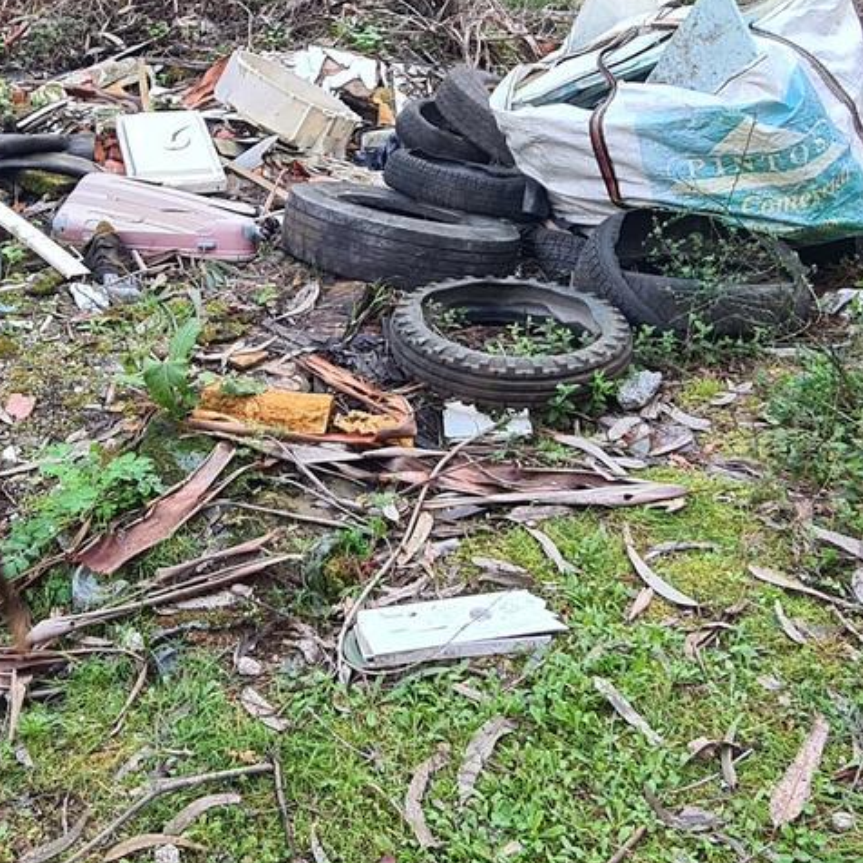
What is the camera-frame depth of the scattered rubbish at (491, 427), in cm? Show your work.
Opposite edges: (442, 422), (532, 422)
Actual size across the view ≈ 28.7 cm
Apparent size = 532 − 442 = 90 px
Focal length ≈ 1090 px
Distance from the camera = focal length × actual size ÷ apparent size = 1090 × 28.7 ÷ 90 = 347.6 cm
